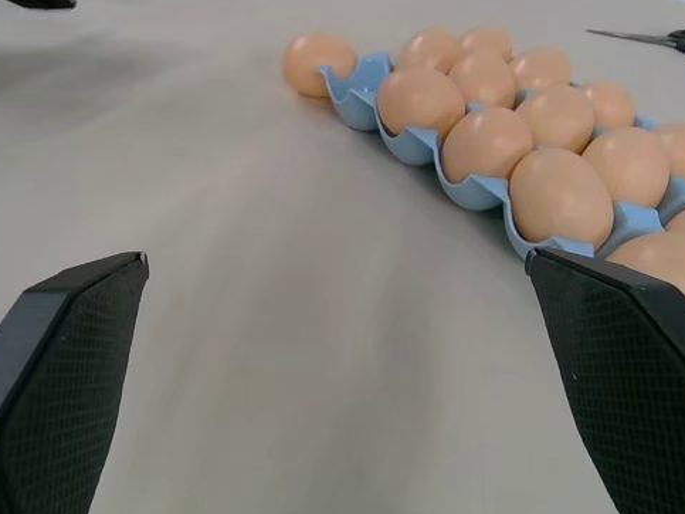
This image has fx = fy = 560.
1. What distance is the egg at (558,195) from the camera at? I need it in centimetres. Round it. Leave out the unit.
25
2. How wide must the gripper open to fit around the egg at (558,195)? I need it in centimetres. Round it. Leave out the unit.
4
